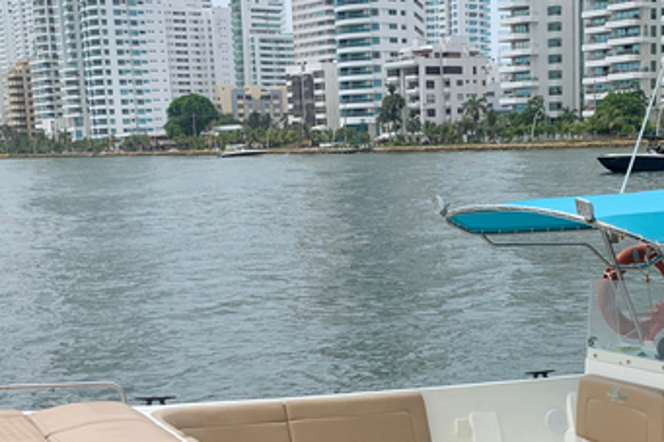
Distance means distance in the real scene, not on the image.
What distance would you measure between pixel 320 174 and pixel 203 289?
186 feet

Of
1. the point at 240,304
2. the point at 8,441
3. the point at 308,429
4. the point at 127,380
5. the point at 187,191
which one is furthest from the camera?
the point at 187,191

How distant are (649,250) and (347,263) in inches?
807

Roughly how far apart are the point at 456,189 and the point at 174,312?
33015 millimetres

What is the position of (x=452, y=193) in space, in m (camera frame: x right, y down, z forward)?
(5.68, -1.28, 50.33)

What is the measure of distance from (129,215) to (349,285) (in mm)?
24529

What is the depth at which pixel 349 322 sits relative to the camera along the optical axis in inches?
772

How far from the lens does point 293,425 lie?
757 cm

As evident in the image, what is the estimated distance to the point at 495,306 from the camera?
814 inches

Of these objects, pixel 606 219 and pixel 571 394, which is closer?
pixel 606 219

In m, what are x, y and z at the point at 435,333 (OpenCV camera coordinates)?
(1.77, 1.94, 18.31)

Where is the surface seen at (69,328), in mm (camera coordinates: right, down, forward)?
(-4781, 1986, 20241)

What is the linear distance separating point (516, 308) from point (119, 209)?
109 ft

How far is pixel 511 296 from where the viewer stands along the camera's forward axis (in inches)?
854

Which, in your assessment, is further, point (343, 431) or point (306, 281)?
point (306, 281)

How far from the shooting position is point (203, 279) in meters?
25.9

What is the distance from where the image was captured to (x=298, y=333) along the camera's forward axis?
61.4 ft

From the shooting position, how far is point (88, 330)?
786 inches

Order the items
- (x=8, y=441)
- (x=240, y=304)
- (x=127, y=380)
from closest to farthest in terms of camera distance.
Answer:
(x=8, y=441), (x=127, y=380), (x=240, y=304)

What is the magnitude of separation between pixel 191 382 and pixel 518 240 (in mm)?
7983

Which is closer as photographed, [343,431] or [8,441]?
[8,441]

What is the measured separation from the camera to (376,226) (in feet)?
122

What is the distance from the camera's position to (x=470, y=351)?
55.1ft
